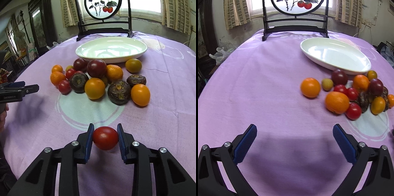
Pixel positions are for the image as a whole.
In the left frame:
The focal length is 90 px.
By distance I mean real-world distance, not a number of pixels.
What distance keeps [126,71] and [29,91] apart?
23.6 cm

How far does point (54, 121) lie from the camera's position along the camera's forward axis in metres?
0.162

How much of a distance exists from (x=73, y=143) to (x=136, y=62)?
0.684ft

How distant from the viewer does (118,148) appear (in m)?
0.116

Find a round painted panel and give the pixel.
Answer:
(103,9)

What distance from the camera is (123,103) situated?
164mm

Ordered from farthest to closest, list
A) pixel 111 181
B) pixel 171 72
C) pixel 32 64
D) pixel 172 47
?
pixel 32 64 → pixel 172 47 → pixel 171 72 → pixel 111 181

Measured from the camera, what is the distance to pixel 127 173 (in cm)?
8.8

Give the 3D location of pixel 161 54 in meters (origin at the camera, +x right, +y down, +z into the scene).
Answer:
(0.242, -0.176, 0.270)

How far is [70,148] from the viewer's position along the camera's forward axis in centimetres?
6.9

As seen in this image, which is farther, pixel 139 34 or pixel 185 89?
pixel 139 34

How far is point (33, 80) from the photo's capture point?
0.301 meters

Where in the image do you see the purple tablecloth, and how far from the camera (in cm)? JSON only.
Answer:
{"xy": [180, 105], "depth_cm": 13.2}

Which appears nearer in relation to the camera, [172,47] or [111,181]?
[111,181]

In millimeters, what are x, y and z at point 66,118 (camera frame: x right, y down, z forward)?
(-59, 37, 162)

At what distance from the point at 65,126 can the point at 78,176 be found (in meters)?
0.087

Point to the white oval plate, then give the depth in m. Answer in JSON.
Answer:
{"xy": [89, 50], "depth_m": 0.345}

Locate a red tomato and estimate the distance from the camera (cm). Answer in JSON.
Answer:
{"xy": [105, 138], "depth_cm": 9.6}

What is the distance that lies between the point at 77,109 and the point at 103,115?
0.169ft

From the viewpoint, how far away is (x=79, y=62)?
23.5 centimetres

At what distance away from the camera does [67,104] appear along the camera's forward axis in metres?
0.184
